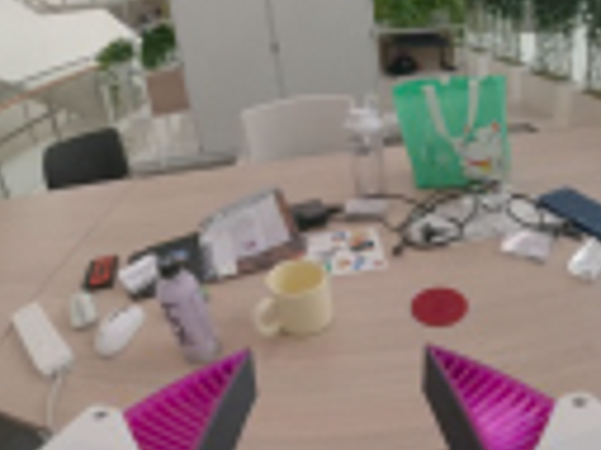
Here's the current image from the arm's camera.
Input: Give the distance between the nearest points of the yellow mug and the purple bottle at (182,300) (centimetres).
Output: 6
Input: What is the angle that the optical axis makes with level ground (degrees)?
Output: 29
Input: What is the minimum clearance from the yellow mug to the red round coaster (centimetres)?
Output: 13
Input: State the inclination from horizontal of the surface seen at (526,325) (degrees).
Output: 0
